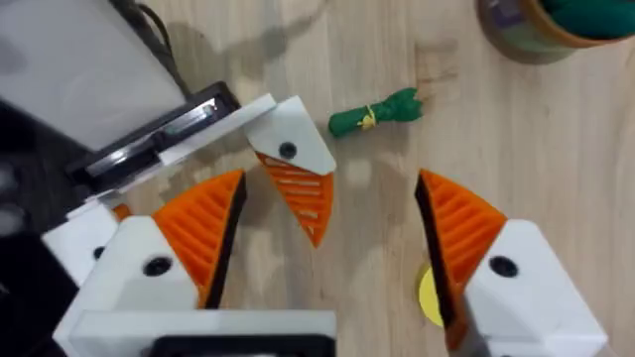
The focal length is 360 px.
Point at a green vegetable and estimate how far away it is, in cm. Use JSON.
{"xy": [377, 113], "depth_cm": 37.8}
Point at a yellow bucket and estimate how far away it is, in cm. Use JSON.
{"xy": [516, 29], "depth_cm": 33.6}
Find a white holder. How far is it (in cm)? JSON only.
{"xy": [288, 139], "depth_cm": 22.3}
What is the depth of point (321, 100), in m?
0.392
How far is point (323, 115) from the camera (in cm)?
39.4
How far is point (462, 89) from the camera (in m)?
0.399
